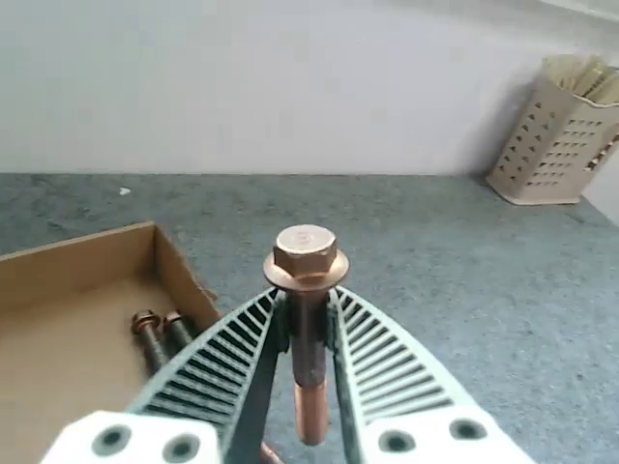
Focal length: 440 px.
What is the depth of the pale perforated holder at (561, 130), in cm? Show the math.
Real size ≈ 16.1 cm
Opposite edges: (529, 204), (585, 98)
Size in the image = √((585 − 529)² + (204 − 98)²) = 120 px
Distance = focal length × real size ÷ size in the image = 440 × 16.1 ÷ 120 = 59.0 cm
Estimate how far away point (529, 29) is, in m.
0.53
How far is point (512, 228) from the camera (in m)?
0.58
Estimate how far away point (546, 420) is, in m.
0.35
